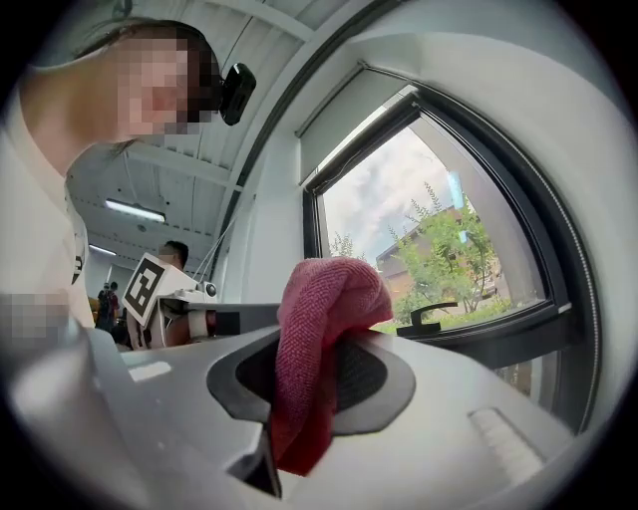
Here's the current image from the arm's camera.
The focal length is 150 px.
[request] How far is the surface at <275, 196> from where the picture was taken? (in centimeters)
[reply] 68.4
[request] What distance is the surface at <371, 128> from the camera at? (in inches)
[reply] 20.4
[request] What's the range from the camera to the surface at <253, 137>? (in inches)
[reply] 46.0
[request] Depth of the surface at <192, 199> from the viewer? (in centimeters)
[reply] 193.3
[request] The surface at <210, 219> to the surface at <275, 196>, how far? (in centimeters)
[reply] 250.5
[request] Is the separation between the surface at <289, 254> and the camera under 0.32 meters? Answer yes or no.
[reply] No.
